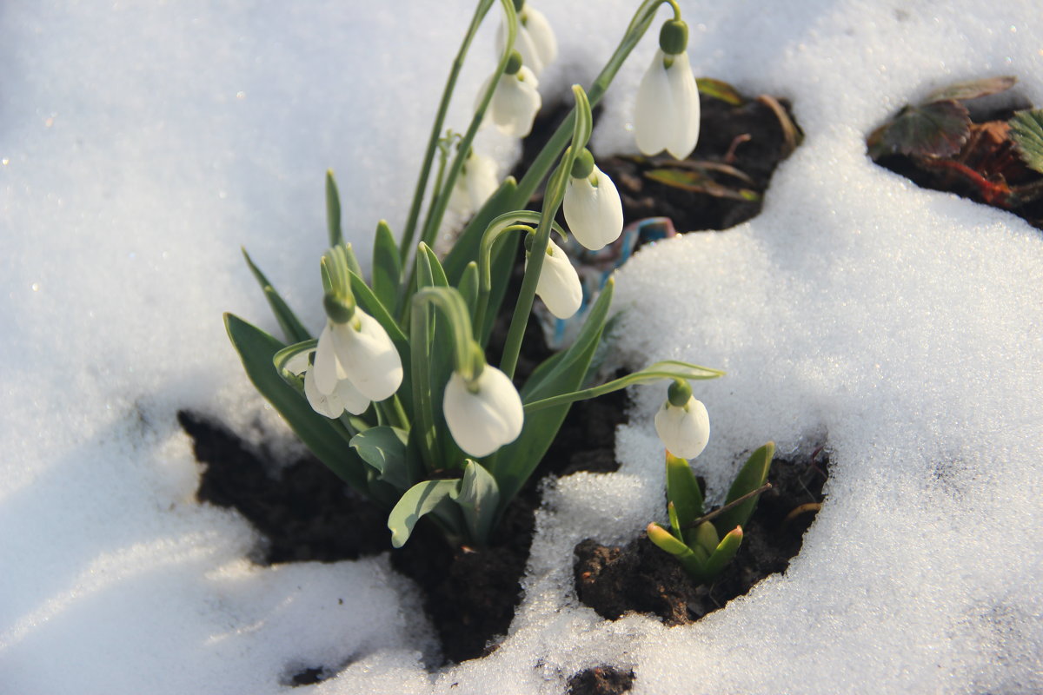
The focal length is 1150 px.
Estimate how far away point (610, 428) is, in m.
0.30
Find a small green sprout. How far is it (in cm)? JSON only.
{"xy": [714, 526], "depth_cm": 26.4}
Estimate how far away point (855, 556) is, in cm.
25.0
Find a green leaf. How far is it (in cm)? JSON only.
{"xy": [554, 416], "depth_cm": 27.0}
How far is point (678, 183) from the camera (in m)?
0.33
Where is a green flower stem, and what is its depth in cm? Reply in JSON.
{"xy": [546, 230], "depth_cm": 22.4}
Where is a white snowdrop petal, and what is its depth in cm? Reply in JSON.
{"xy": [683, 108], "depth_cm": 23.7}
